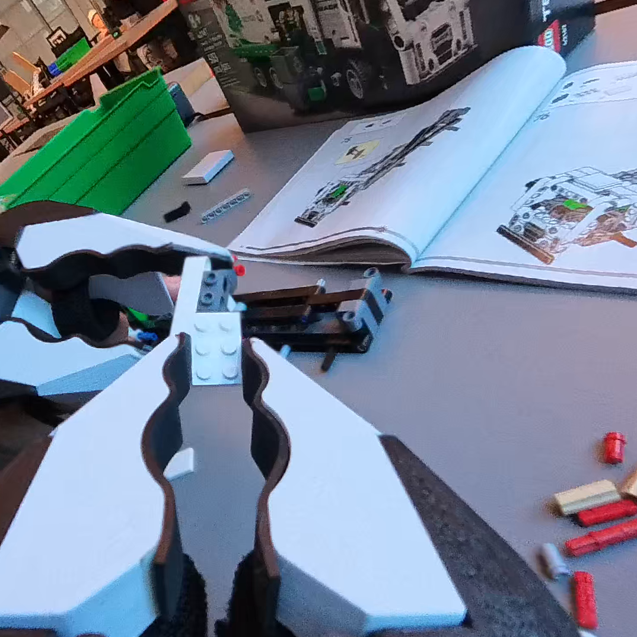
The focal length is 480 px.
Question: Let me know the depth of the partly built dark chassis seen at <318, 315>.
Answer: In camera coordinates, the partly built dark chassis seen at <318, 315> has a depth of 28.8 cm.

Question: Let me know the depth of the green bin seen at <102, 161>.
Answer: In camera coordinates, the green bin seen at <102, 161> has a depth of 61.1 cm.

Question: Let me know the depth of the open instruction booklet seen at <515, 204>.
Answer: In camera coordinates, the open instruction booklet seen at <515, 204> has a depth of 29.4 cm.

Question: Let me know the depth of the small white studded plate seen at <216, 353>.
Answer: In camera coordinates, the small white studded plate seen at <216, 353> has a depth of 15.3 cm.

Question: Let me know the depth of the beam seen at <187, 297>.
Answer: In camera coordinates, the beam seen at <187, 297> has a depth of 16.3 cm.

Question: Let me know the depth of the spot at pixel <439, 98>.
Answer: In camera coordinates, the spot at pixel <439, 98> has a depth of 40.7 cm.

